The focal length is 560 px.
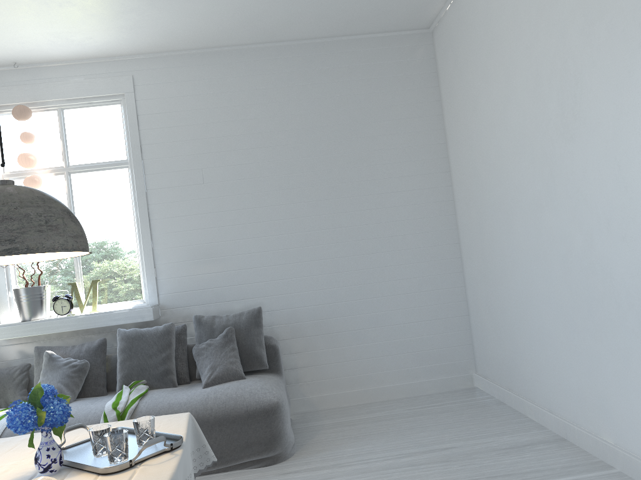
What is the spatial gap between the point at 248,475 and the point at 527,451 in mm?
1917

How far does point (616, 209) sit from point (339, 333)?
3.07 metres

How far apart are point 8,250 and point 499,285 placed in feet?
12.6

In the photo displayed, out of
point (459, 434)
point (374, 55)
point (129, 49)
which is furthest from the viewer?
point (374, 55)

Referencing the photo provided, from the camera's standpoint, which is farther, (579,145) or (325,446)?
(325,446)

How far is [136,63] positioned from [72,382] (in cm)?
308

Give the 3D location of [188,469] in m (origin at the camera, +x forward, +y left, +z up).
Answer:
(2.39, 0.57, -0.94)

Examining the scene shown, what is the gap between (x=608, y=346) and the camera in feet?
10.7

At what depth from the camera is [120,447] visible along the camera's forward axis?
2.23 meters

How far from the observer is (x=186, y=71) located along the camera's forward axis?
5.50m

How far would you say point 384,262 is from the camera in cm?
559

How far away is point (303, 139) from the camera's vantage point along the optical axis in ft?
18.3

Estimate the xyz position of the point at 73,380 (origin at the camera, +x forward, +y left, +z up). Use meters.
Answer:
(4.63, 2.06, -1.09)

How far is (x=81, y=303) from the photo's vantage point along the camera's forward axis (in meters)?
5.23

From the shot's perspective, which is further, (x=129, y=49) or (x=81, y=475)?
(x=129, y=49)

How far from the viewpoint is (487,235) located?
4.90m

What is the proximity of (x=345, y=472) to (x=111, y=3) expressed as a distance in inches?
156

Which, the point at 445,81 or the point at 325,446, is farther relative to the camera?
the point at 445,81

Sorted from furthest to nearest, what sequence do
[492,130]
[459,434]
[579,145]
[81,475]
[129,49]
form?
[129,49], [492,130], [459,434], [579,145], [81,475]

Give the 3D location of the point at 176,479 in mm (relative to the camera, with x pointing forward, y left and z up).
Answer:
(2076, 540, -860)

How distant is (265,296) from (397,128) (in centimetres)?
216

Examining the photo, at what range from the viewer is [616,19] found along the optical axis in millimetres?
2841

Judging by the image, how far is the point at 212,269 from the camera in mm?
5456
